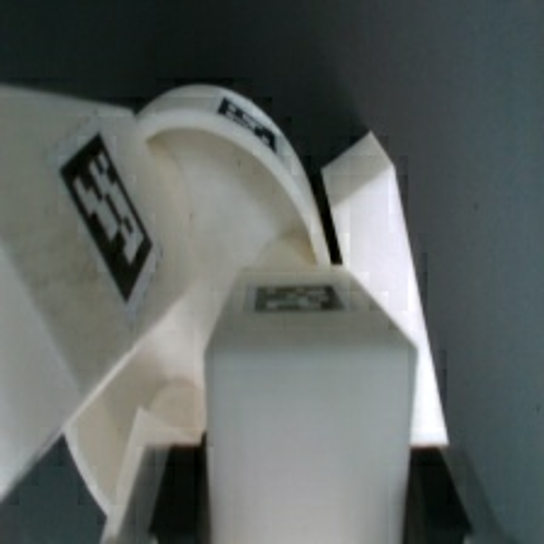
Query: how far away is pixel (178, 268) from the camera in this shot
(in centimeters) Don't use digits.
Result: eleven centimetres
Query: How far off is pixel (411, 49) from pixel (178, 268), in centimeters? Don't use digits.
Result: nine centimetres
Query: 20 centimetres: is pixel (183, 389) farther than that from the camera?
Result: no
